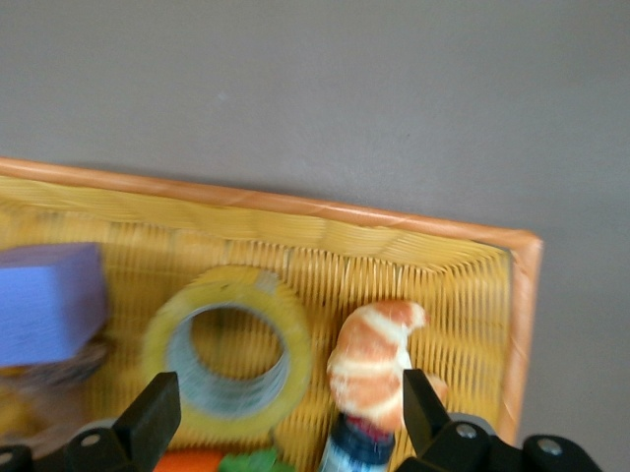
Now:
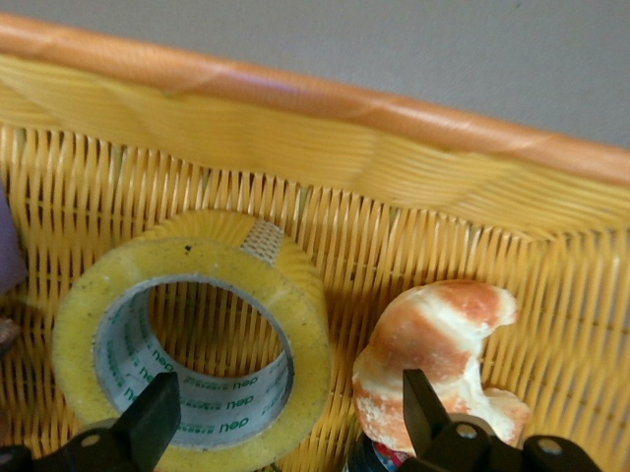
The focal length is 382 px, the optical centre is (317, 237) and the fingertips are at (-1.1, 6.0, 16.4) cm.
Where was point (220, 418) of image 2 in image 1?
[242, 401]
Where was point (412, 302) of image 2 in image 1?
[359, 314]
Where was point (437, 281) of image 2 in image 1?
[377, 302]
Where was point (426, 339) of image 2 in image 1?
[368, 336]
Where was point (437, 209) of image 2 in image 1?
[373, 256]
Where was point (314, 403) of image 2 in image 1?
[302, 381]
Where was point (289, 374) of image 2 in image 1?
[286, 363]
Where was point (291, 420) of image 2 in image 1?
[288, 394]
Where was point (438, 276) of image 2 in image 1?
[379, 299]
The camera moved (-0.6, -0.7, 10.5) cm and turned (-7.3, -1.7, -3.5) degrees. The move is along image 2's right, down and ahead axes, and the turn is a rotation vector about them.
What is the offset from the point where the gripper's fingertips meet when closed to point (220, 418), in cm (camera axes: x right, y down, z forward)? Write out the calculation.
Same point in image 1: (242, 401)
Lens distortion: small
Corrected for the turn = (242, 401) rotated by (7.3, 1.7, 3.5) degrees = (249, 341)
Parallax in y = 341 - 418 = -77 px
Pixels from centre = 341 - 237 = 104 px
Depth = (focal length * move down - pixels from centre * move ahead) / parallax = (382 * (-0.7) - 104 * 10.5) / (-77) = (-267.4 - 1092) / (-77) = -1359.4 / (-77) = 17.7 cm
Right of the camera = (x - centre x) * depth / focal length = (220 - 317) * 17.7 / 382 = -4.5 cm
Down from the camera = (y - centre y) * depth / focal length = (418 - 237) * 17.7 / 382 = 8.4 cm
From the fingertips = (right, down, depth) - fingertips = (-4.5, 8.4, 17.7) - (-1.1, 6.0, 16.4) = (-3.4, 2.4, 1.3) cm
Between the fingers? no
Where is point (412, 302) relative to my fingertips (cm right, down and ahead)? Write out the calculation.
Same point in image 1: (359, 314)
Lens distortion: small
Corrected for the turn = (359, 314) rotated by (7.3, 1.7, 3.5) degrees = (366, 267)
Parallax in x = 366 - 412 = -46 px
Pixels from centre = 366 - 317 = 49 px
Depth = (focal length * move right - pixels from centre * move ahead) / parallax = (382 * (-0.6) - 49 * 10.5) / (-46) = (-229.2 - 514.5) / (-46) = -743.7 / (-46) = 16.2 cm
Right of the camera = (x - centre x) * depth / focal length = (412 - 317) * 16.2 / 382 = 4.0 cm
Down from the camera = (y - centre y) * depth / focal length = (302 - 237) * 16.2 / 382 = 2.8 cm
From the fingertips = (right, down, depth) - fingertips = (4.0, 2.8, 16.2) - (-1.1, 6.0, 16.4) = (5.1, -3.2, -0.2) cm
Between the fingers? no
